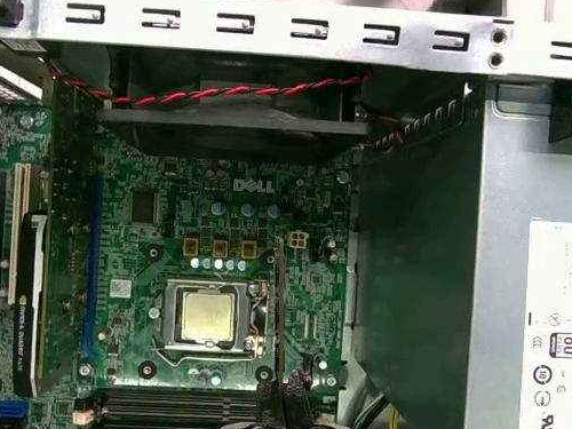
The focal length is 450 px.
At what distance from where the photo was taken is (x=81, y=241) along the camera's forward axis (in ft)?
0.825

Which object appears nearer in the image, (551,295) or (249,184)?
(551,295)

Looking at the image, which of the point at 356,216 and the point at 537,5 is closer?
the point at 356,216

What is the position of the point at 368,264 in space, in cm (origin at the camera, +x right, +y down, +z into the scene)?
(5.1, 3.1, 28.5)

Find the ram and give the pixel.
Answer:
[279, 307]

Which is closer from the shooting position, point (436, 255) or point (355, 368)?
point (436, 255)

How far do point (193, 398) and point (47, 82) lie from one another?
8.01 inches

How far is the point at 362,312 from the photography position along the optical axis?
29.1 cm

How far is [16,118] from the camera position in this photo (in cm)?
27.3

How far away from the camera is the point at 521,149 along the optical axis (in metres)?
0.160

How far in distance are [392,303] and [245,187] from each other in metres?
0.116

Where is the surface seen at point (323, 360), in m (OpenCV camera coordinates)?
(0.024, 0.095, 0.295)

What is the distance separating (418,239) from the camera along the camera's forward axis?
0.682ft

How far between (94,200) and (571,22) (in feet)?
1.135

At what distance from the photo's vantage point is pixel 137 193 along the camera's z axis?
28.1 centimetres

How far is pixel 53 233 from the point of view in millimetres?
213

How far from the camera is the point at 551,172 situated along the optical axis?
16.1cm

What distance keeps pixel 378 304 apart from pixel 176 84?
17.1 cm
